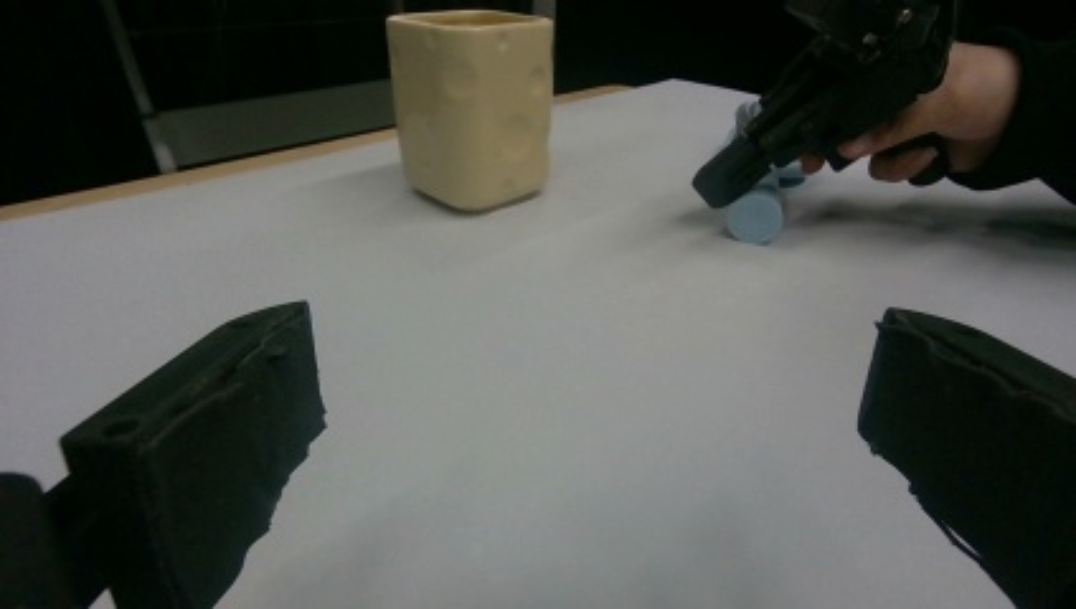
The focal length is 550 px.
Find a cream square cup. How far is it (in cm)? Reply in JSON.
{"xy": [468, 57], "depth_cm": 30.6}
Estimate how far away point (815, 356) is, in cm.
24.0
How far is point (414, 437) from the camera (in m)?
0.198
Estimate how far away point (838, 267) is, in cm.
30.7
